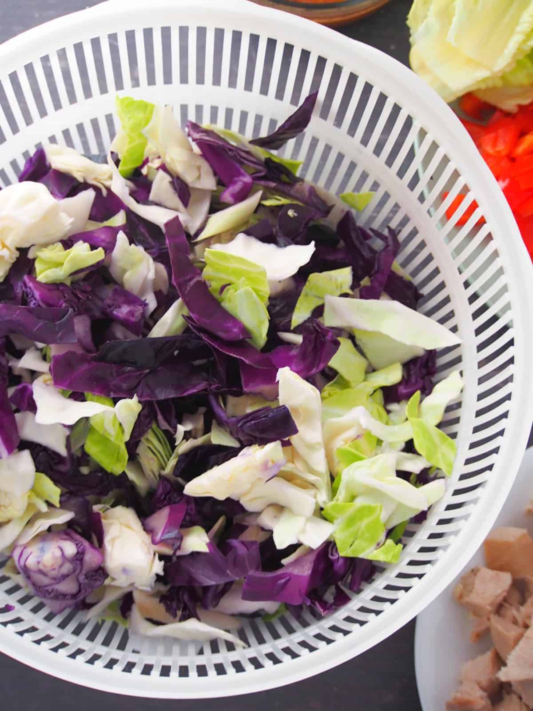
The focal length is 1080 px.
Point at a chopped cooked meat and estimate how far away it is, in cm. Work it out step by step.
Location: (483, 590)
Opposite edges: (457, 601), (511, 578)
Size in the image = √((511 - 457)² + (601 - 578)²) = 59 px
Physical size ≈ 2.4 cm
Distance from the camera = focal length × physical size / size in the image = 1080 × 2.4 / 59 = 43.9 cm
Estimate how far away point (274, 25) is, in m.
0.41
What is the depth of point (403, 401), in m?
0.44
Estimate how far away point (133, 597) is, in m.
0.42
